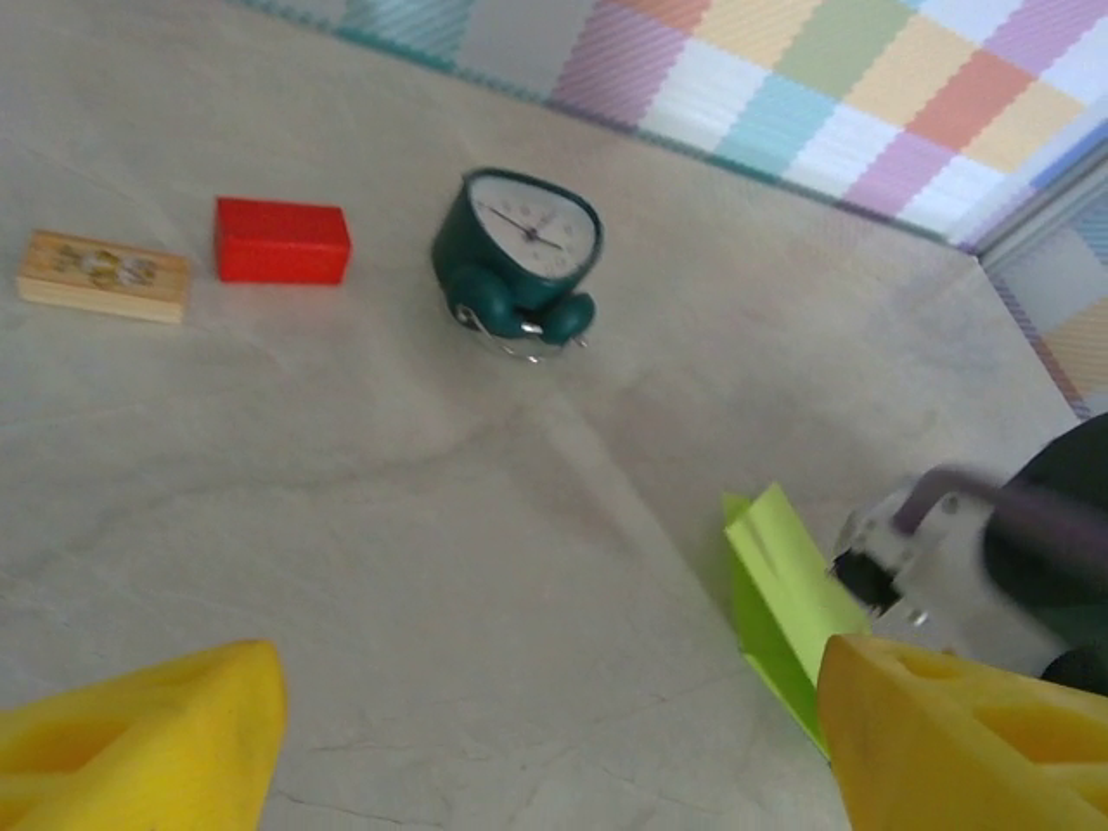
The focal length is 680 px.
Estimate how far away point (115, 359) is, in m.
0.285
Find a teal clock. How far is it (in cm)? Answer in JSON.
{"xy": [516, 246], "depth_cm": 35.8}
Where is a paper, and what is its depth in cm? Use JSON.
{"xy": [790, 605], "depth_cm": 35.2}
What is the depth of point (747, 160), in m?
0.670
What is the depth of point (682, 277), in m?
0.500
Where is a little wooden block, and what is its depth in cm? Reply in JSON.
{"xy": [94, 276], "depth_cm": 28.5}
